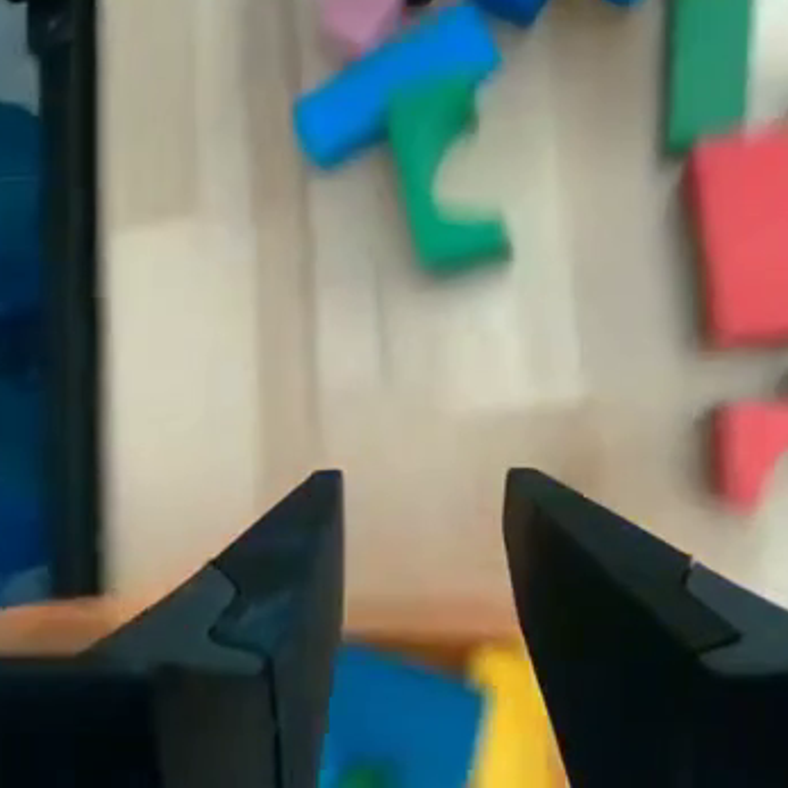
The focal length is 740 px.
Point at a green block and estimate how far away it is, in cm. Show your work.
Position in the image: (711, 17)
Edges: (668, 60), (747, 63)
Apparent size = √((747 - 668)² + (63 - 60)²) = 79 px
True size ≈ 2.4 cm
Distance = focal length · true size / apparent size = 740 · 2.4 / 79 = 22.5 cm
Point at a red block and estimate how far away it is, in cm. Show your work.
Position in the image: (770, 303)
Edges: (745, 133), (776, 344)
Apparent size = √((776 - 745)² + (344 - 133)²) = 213 px
True size ≈ 6.2 cm
Distance = focal length · true size / apparent size = 740 · 6.2 / 213 = 21.5 cm
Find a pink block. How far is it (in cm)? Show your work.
Position in the image: (369, 5)
Edges: (321, 14), (403, 14)
Apparent size = 403 - 321 = 82 px
True size ≈ 3.0 cm
Distance = focal length · true size / apparent size = 740 · 3.0 / 82 = 27.1 cm
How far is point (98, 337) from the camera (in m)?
0.305
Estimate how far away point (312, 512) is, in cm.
8.5
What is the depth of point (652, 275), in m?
0.244
